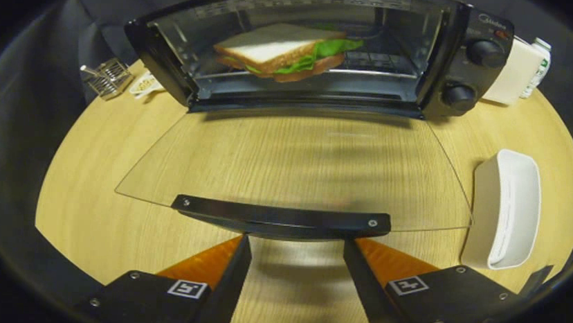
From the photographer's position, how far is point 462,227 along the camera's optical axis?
0.587 ft

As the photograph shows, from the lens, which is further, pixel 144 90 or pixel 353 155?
pixel 144 90

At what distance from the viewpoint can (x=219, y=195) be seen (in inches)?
9.80

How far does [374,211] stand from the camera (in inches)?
8.27

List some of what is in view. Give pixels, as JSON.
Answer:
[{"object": "sandwich", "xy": [286, 51]}, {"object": "wooden table", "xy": [82, 208]}, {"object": "white box", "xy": [520, 70]}, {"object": "white rectangular dish", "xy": [507, 208]}, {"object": "black toaster oven", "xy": [324, 49]}, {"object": "small wire rack", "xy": [108, 76]}]

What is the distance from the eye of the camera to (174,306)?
6.0 centimetres

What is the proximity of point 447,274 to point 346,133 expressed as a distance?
0.20 meters

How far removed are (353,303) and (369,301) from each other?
4.41 inches

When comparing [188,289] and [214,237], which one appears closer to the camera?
[188,289]

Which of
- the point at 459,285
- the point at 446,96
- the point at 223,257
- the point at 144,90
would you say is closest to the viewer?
the point at 459,285

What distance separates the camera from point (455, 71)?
0.15m

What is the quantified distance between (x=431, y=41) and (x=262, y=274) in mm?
301

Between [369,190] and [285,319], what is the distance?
6.89 inches

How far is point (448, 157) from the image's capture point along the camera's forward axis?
21.5 cm

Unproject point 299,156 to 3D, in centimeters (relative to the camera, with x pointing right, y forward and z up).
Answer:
(1.4, 25.1, 0.6)

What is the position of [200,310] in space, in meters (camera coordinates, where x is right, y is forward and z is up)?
(-0.033, 0.063, -0.064)

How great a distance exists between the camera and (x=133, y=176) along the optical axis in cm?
28.5

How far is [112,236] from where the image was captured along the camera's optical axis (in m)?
0.24
